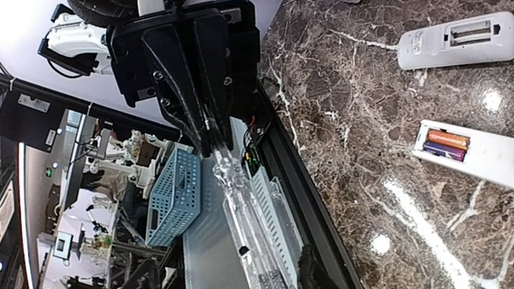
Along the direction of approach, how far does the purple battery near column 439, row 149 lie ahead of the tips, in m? 0.12 m
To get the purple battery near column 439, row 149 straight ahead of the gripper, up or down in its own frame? down
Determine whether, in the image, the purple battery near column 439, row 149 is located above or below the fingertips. above
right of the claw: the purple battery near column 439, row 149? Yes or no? yes
